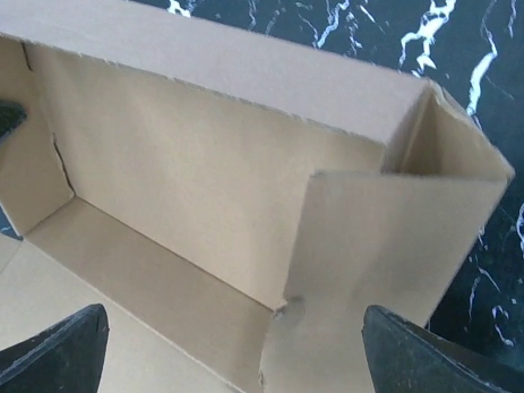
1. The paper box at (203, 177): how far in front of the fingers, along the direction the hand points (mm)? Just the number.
130
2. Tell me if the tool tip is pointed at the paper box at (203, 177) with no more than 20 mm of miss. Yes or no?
No.
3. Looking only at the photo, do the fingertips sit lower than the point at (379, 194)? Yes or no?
Yes.
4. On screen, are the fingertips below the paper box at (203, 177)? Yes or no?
Yes.
